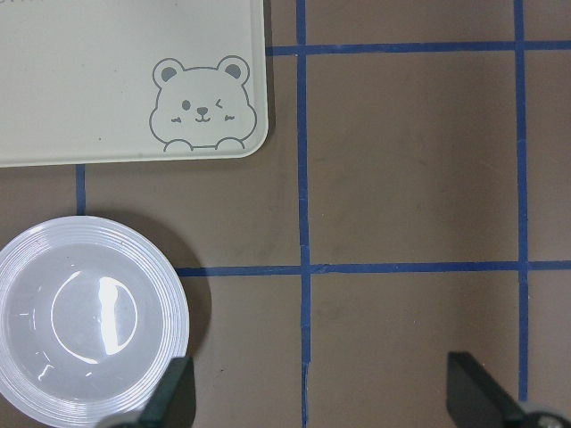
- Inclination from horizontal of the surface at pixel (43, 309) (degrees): 18
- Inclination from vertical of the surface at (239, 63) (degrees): 90
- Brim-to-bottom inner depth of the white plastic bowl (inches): 1
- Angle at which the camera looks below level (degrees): 89
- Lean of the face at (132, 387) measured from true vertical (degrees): 70
